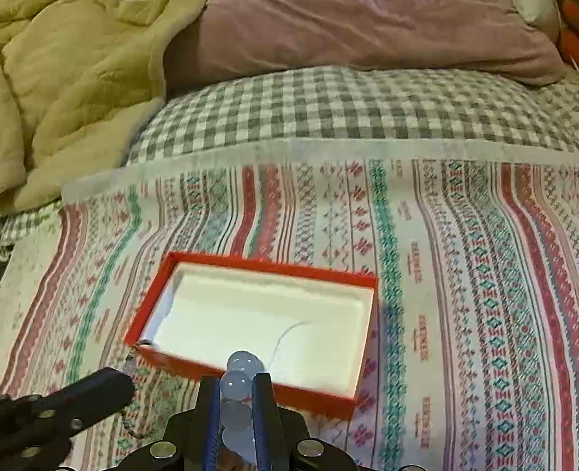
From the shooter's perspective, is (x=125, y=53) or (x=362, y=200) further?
(x=125, y=53)

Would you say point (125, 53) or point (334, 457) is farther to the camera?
point (125, 53)

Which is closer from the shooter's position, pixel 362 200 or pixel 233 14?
pixel 362 200

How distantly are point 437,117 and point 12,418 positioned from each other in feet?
1.610

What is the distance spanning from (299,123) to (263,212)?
0.413 ft

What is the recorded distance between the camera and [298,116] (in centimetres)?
41.5

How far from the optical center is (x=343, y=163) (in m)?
0.367

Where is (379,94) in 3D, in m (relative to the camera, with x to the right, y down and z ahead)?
(0.129, -0.199, 0.431)

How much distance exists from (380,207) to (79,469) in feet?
1.301

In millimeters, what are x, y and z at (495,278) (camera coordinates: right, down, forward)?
(190, 30, 266)

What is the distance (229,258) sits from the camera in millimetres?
267

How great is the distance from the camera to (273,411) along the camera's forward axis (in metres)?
0.087

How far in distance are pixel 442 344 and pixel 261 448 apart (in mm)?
213

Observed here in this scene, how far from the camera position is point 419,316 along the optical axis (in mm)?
262

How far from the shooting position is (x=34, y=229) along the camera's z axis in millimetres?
487

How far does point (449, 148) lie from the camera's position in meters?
0.353

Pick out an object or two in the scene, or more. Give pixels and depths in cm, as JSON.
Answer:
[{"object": "beads", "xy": [238, 395], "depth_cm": 10.6}]

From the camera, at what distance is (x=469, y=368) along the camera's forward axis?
0.726 feet
